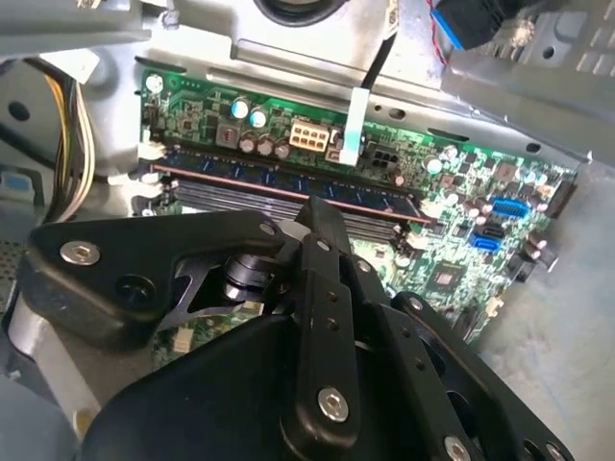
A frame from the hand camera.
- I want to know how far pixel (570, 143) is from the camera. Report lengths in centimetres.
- Around 10.9 cm.
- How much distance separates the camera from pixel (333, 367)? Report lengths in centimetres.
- Around 6.9 cm.
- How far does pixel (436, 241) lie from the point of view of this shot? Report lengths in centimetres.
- Around 23.6 cm.
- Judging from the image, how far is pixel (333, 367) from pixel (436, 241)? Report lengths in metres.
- Around 0.184 m.
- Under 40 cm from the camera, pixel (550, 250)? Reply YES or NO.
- YES.
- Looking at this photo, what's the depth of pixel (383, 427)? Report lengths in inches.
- Around 2.7 in.
